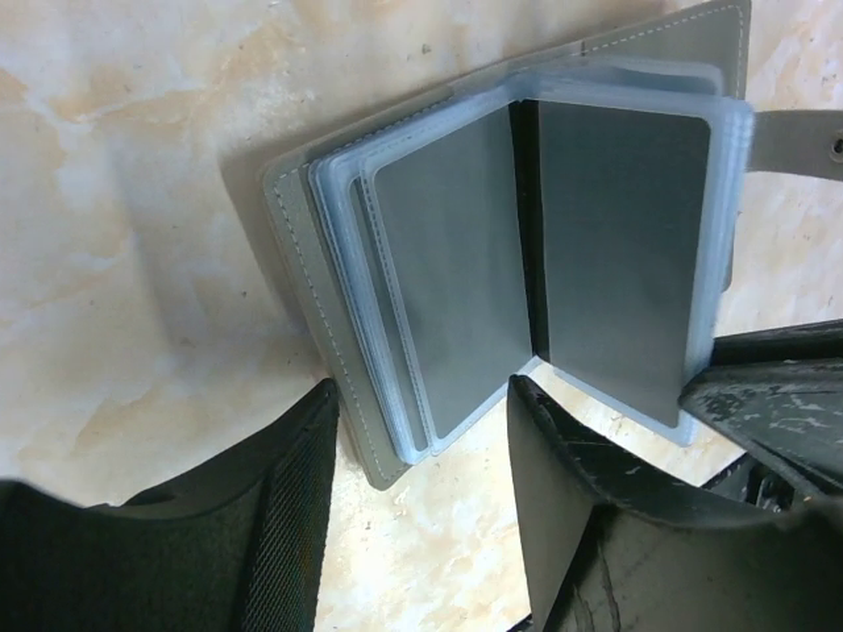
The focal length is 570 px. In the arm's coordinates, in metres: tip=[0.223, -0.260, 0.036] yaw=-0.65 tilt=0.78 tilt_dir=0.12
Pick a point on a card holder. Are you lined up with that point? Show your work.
Card holder: pixel (299, 252)
Where the gripper would land, going straight down: (410, 378)
Gap right in the picture: about -0.028 m
Gap up in the picture: about 0.039 m
Picture right, in the arm's axes = (cos(yaw), sin(yaw)) = (cos(-0.65), sin(-0.65)) = (0.796, -0.605)
Picture up, in the arm's axes = (-sin(yaw), cos(yaw)) = (0.605, 0.796)
Move = gap right * picture right + gap up * picture up = -0.028 * (0.796, -0.605) + 0.039 * (0.605, 0.796) = (0.001, 0.048) m
New position = tip + move = (0.223, -0.260) + (0.001, 0.048) = (0.224, -0.212) m
Distance to move = sqrt(0.001^2 + 0.048^2) = 0.048 m
Lined up (within 0.02 m)? 0.048 >= 0.02, so no
